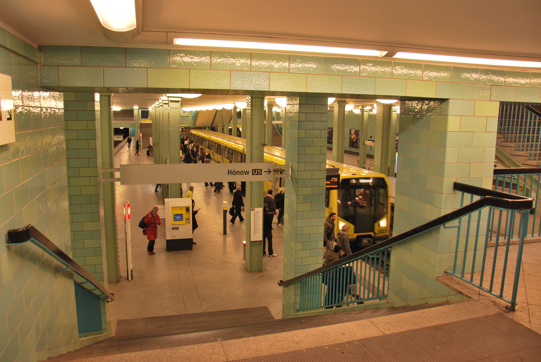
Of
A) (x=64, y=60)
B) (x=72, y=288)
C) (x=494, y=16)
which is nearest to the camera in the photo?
(x=494, y=16)

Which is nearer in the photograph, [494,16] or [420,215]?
[494,16]

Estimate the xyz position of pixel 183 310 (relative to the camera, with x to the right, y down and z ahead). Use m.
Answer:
(-1.54, 2.29, 6.72)

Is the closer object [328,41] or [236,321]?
[328,41]

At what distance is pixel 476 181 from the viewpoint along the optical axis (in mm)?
4426

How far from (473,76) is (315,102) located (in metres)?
2.18

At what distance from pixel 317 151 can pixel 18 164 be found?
4.16 m

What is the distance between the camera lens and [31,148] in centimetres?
288

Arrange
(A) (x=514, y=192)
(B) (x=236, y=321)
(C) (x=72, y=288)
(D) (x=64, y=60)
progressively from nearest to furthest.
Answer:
(D) (x=64, y=60) < (C) (x=72, y=288) < (B) (x=236, y=321) < (A) (x=514, y=192)

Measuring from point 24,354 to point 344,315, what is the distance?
10.0 ft

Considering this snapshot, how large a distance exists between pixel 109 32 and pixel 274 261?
7469mm

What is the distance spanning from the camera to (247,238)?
8516mm

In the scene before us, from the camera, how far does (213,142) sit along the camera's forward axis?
2483 centimetres

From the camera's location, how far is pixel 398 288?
4.78 m

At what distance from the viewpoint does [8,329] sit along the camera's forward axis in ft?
7.54

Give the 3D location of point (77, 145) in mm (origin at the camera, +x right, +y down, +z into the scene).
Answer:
(-2877, -535, 5676)

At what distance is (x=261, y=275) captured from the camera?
841cm

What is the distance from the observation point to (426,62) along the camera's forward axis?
4090 mm

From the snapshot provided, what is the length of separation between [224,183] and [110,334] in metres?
14.1

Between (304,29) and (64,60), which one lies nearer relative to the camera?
(304,29)

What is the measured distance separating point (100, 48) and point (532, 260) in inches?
196

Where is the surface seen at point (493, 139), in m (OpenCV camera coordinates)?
(2.59, -0.48, 4.43)

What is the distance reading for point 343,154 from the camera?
17297 millimetres
